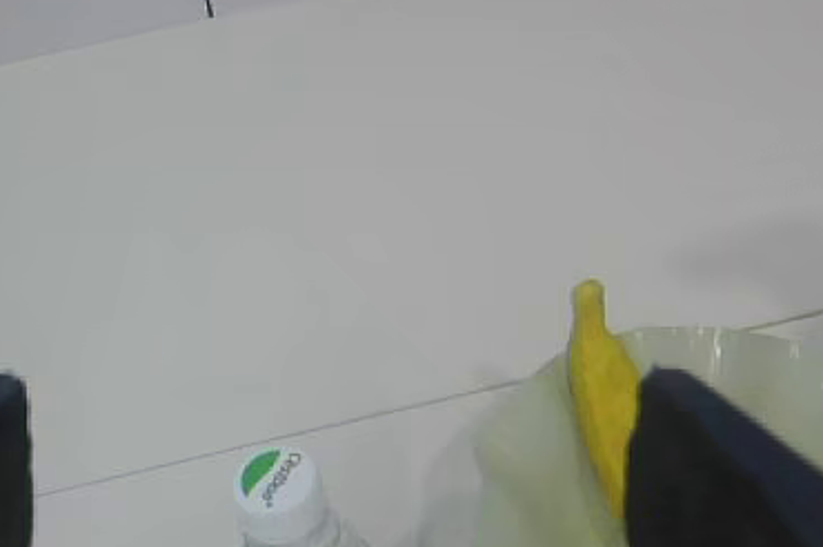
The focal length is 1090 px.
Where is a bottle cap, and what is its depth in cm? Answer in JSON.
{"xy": [283, 508], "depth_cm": 37.9}
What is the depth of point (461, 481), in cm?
59.8
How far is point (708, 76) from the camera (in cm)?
88.2
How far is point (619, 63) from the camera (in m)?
0.924
